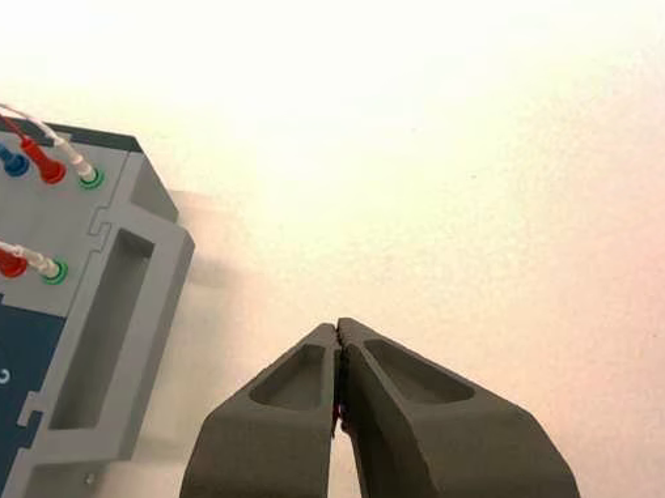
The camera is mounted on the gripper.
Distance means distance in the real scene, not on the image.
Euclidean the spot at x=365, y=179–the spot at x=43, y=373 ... 23.9 centimetres.
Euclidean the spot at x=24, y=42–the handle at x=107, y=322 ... 29.1 centimetres.
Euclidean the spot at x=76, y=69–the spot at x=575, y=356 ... 41.8 centimetres.
